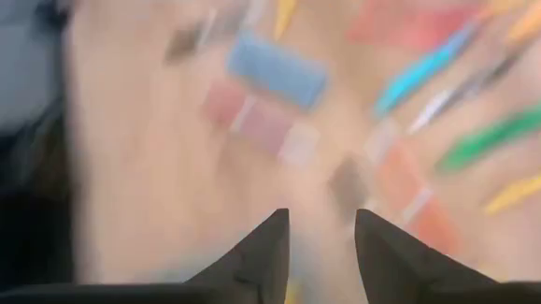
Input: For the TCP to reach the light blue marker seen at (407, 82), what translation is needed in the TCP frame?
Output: Right 10.9cm / up 2.9cm / forward 24.4cm
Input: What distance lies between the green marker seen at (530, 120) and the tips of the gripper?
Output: ~31.3cm
